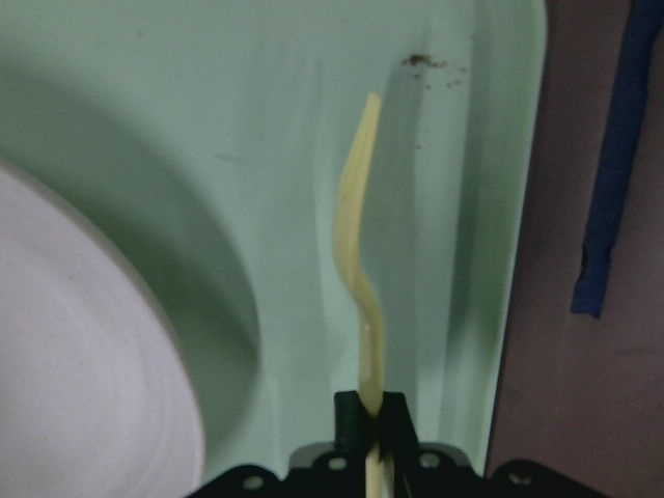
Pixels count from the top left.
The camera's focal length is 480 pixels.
Q: whats the distance to the plate located at x=100, y=420 from the gripper fingers
I need it in cm.
A: 10.0cm.
